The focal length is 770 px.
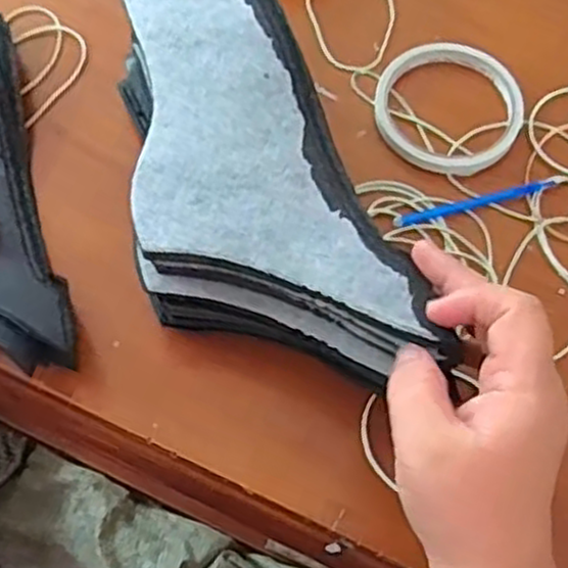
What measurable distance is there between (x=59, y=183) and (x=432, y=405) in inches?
10.49

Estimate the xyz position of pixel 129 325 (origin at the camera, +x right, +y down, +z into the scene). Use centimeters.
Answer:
(-8.3, 2.3, 41.9)

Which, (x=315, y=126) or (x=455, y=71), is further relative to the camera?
(x=455, y=71)

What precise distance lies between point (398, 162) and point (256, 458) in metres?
0.194

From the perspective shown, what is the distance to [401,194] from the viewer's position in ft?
1.470

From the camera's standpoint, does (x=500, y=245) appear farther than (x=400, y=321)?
Yes

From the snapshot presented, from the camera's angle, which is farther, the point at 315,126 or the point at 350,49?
the point at 350,49

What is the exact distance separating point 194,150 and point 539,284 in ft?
0.665

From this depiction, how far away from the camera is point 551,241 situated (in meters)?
0.435

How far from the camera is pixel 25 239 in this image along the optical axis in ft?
1.400

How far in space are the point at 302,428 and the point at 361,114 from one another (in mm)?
199

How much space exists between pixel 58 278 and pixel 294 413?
14.7 centimetres

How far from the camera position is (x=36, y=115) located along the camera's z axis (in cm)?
47.2

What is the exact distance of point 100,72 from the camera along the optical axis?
483mm

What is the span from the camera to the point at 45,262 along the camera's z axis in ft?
1.398

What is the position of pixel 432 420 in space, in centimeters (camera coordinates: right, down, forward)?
(5.6, 5.1, 28.4)

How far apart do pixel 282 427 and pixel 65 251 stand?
0.155 metres

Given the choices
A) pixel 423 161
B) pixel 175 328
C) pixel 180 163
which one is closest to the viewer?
pixel 180 163

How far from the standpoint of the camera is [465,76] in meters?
0.485

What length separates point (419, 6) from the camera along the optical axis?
0.512 meters

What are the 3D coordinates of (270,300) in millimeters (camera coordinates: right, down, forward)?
(-6, 8, 358)

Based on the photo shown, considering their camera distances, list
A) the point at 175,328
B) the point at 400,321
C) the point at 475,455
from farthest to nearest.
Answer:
the point at 175,328, the point at 400,321, the point at 475,455

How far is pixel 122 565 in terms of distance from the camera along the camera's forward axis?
650mm
